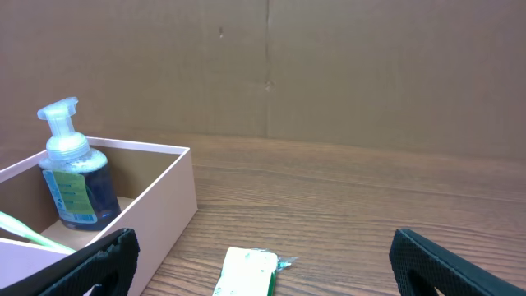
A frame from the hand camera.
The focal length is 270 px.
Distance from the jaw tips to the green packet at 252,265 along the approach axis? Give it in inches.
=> About 5.2 in, forward only.
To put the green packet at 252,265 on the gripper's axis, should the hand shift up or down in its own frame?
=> It's down in the gripper's frame.
